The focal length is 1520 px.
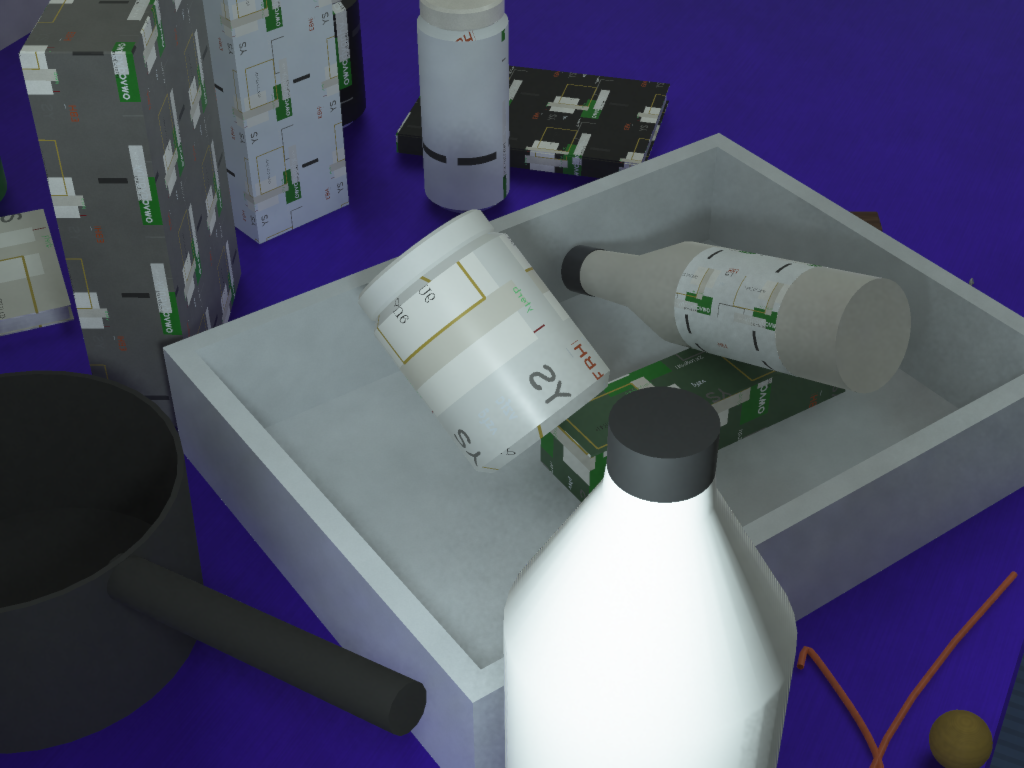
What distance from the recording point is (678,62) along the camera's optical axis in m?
1.243

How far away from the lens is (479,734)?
2.123 feet

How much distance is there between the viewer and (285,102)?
99.2cm

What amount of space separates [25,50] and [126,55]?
0.050 metres

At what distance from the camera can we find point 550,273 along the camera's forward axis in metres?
0.957

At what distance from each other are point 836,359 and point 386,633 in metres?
0.263

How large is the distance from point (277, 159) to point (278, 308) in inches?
7.66

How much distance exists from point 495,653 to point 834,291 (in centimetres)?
24.9

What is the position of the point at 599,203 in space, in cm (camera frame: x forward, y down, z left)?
(95.0, -11.3, -5.5)

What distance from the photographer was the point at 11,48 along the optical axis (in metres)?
1.270

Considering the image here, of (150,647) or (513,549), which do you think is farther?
(513,549)

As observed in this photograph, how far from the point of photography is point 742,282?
2.659 ft

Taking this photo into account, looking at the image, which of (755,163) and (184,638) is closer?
(184,638)

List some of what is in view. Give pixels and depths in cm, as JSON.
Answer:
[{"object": "bottle", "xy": [757, 309], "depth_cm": 79.7}, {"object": "box", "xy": [135, 178], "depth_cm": 78.1}]

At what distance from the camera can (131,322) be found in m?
0.839

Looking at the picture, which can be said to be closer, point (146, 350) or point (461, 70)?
point (146, 350)

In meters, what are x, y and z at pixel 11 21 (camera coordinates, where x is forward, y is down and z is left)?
(1.269, -0.303, 0.419)

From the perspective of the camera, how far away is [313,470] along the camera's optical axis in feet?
2.796
